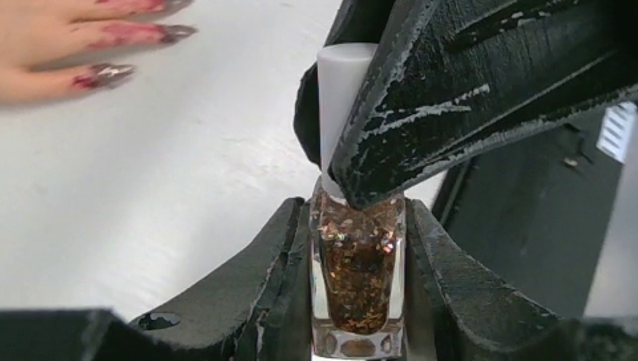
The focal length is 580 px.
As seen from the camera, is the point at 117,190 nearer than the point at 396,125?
No

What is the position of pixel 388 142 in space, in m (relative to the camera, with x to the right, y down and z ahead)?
(0.014, -0.008, 0.113)

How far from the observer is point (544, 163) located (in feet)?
1.514

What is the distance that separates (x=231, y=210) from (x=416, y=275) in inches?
11.54

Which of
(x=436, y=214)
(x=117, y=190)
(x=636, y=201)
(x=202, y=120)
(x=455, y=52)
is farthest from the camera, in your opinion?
(x=636, y=201)

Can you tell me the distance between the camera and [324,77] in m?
0.115

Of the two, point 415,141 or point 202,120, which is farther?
point 202,120

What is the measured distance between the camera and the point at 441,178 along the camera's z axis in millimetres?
435

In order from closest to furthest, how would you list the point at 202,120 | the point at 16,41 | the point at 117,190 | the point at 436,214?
the point at 16,41 → the point at 117,190 → the point at 202,120 → the point at 436,214

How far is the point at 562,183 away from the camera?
462 millimetres

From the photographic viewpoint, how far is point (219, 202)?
38.7 cm

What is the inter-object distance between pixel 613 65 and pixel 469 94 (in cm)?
3.2

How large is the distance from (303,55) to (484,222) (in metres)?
0.187

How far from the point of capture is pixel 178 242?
1.225 ft

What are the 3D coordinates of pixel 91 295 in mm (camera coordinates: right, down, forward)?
(-132, 66, 353)

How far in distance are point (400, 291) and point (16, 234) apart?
29.5cm

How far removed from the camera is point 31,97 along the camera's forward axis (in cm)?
35.8

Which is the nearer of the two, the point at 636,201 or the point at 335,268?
the point at 335,268

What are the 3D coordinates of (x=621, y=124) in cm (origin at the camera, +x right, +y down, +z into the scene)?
(27.3, -5.1, 49.6)

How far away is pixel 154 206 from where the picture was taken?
1.231ft

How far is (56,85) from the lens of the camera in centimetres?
36.0

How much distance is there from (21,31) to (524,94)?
0.317 meters

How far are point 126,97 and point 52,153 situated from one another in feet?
0.187
